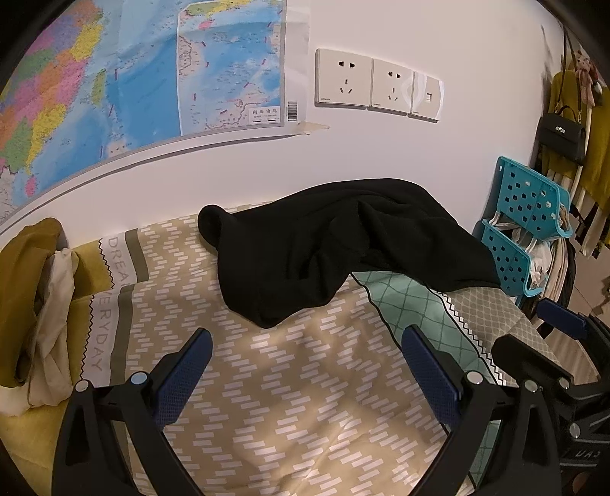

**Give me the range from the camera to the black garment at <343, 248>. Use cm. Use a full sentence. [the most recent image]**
The depth of the black garment at <343, 248> is 23 cm.

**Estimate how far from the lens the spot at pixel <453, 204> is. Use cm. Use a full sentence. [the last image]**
Along the camera's viewing axis, the spot at pixel <453, 204> is 47 cm out.

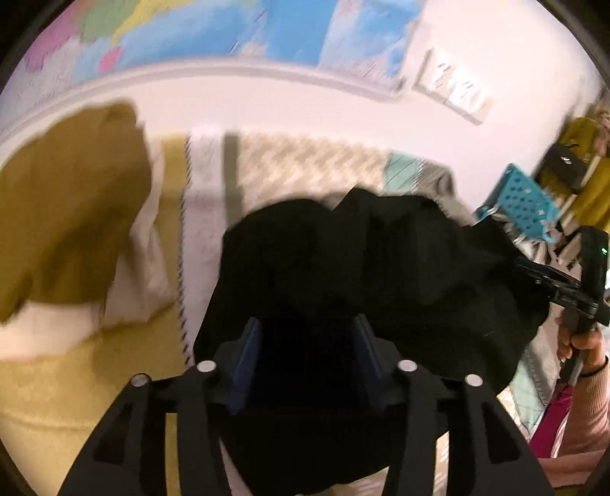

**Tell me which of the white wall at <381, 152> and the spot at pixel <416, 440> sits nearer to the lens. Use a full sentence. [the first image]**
Measured from the camera, the closer of the white wall at <381, 152> and the spot at pixel <416, 440> is the spot at pixel <416, 440>.

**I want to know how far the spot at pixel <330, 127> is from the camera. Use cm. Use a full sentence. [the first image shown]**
The depth of the spot at pixel <330, 127> is 28 cm.

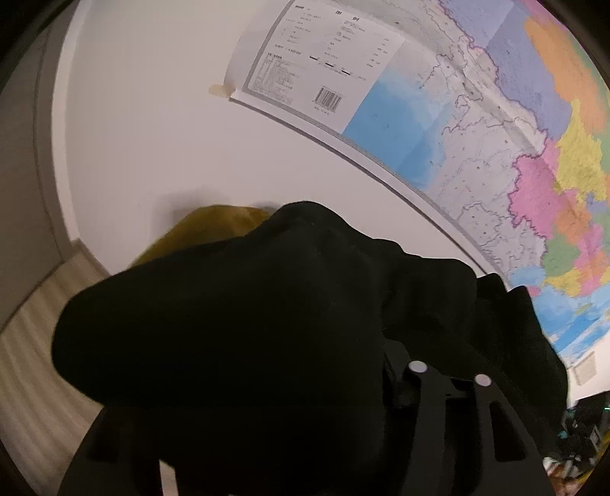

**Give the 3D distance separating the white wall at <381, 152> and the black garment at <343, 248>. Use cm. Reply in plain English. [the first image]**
Straight-line distance, the white wall at <381, 152> to the black garment at <343, 248>: 21 cm.

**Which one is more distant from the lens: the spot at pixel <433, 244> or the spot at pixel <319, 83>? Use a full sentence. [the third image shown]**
Checking the spot at pixel <433, 244> against the spot at pixel <319, 83>, the farther from the camera turns out to be the spot at pixel <433, 244>.

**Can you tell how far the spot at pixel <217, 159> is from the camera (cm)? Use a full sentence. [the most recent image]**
The picture puts the spot at pixel <217, 159> at a depth of 28 cm.

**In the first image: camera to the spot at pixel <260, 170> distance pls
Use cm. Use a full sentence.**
The z-distance from the camera to the spot at pixel <260, 170> is 29 cm.

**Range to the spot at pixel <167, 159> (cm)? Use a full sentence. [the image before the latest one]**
From the lens, the spot at pixel <167, 159> is about 26 cm away.

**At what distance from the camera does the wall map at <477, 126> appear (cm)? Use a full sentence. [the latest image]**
The distance between the lens and the wall map at <477, 126> is 16 cm.

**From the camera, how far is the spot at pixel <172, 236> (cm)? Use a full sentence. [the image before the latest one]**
The camera is separated from the spot at pixel <172, 236> by 21 cm.

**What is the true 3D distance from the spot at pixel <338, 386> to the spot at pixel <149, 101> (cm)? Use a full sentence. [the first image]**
The spot at pixel <149, 101> lies at a distance from the spot at pixel <338, 386> of about 35 cm.

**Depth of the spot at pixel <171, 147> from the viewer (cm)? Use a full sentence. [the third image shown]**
The picture puts the spot at pixel <171, 147> at a depth of 29 cm.

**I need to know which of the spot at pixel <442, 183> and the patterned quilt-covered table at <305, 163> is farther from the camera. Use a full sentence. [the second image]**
Given the spot at pixel <442, 183> and the patterned quilt-covered table at <305, 163>, the farther one from the lens is the spot at pixel <442, 183>.

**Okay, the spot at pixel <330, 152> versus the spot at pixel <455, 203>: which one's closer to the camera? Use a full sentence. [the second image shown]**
Of the spot at pixel <455, 203> and the spot at pixel <330, 152>, the one nearer the lens is the spot at pixel <330, 152>.

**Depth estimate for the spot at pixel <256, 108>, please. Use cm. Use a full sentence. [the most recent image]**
In camera coordinates, the spot at pixel <256, 108> has a depth of 23 cm.

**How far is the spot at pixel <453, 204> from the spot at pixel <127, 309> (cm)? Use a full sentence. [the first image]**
The actual distance between the spot at pixel <453, 204> and the spot at pixel <127, 309> is close to 65 cm.

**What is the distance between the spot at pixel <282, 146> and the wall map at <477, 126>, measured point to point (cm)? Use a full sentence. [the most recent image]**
In the real scene, the spot at pixel <282, 146> and the wall map at <477, 126> are separated by 21 cm, point to point.

